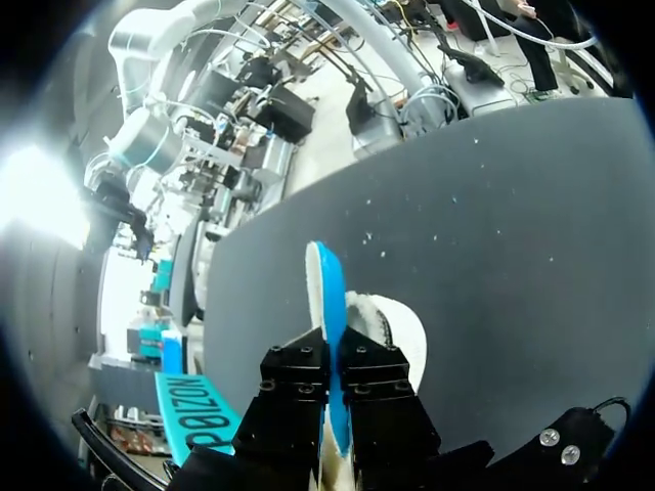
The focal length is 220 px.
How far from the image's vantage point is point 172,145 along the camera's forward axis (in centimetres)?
31.9

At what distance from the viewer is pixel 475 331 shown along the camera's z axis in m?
0.12

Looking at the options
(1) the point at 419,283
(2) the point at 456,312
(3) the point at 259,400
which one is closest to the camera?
(3) the point at 259,400

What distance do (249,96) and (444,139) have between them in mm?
2338

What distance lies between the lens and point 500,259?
4.71 inches

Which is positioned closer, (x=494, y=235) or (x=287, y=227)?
(x=494, y=235)

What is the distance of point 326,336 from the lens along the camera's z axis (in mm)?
101

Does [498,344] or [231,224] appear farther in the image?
[231,224]

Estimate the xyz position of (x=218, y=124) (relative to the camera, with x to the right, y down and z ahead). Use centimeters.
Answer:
(-125.9, -136.9, 173.9)

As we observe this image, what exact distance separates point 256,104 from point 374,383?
94.30 inches

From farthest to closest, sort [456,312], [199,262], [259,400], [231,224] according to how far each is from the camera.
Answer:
1. [231,224]
2. [199,262]
3. [456,312]
4. [259,400]

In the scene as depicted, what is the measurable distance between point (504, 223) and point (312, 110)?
247.4 centimetres

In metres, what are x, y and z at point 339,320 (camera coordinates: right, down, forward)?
(0.001, 0.034, 0.105)

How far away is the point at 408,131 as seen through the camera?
2.554 ft

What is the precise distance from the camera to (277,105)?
1.62m

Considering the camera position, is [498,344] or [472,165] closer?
[498,344]

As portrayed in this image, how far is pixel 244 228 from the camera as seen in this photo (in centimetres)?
43.6

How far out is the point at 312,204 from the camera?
28.1 cm

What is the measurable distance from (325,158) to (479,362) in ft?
5.65

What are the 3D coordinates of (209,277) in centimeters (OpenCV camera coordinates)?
(-37.9, 7.3, 55.8)

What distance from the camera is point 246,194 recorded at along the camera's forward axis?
206.1cm

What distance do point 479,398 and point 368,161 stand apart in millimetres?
252

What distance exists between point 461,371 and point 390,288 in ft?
0.30
